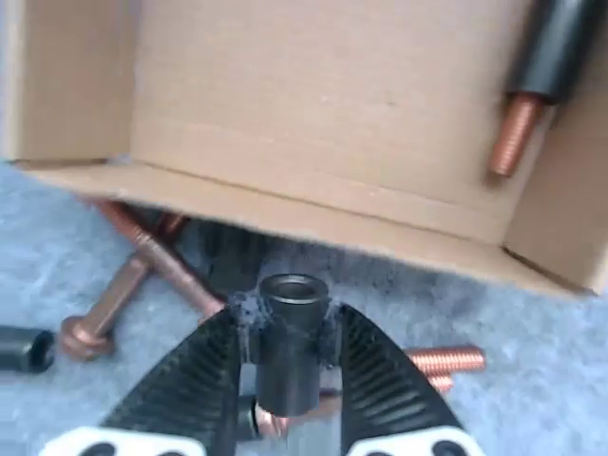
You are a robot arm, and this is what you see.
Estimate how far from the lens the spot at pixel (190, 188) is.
0.132 m.
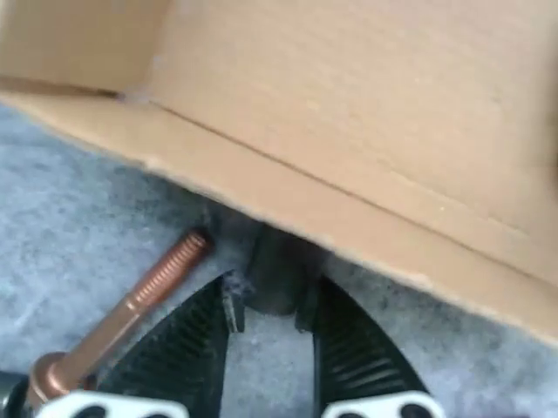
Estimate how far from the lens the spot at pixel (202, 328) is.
0.098 m.
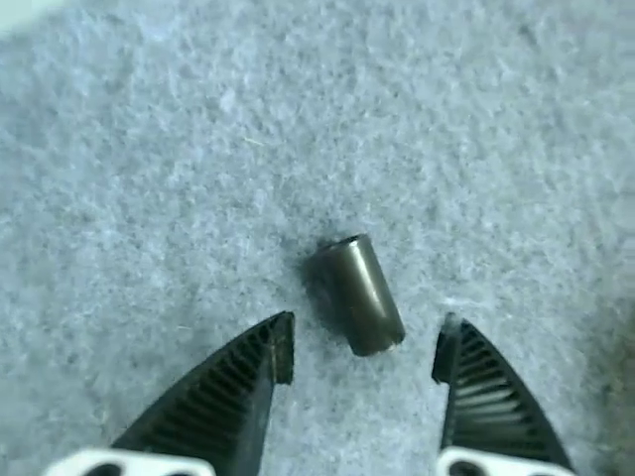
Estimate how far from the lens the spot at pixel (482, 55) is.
0.148 m.
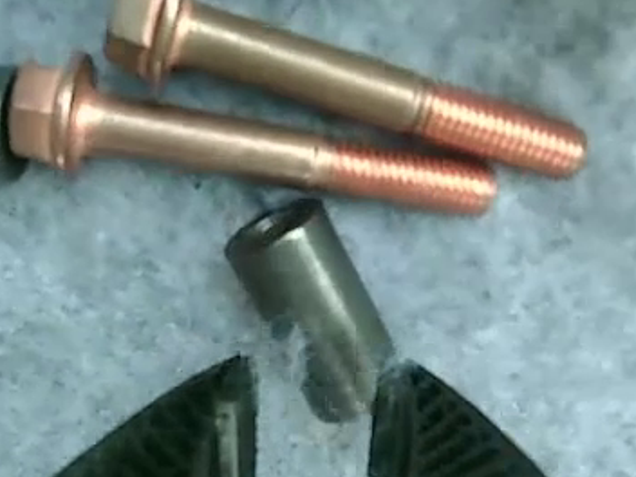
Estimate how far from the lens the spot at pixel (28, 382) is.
0.150 m.
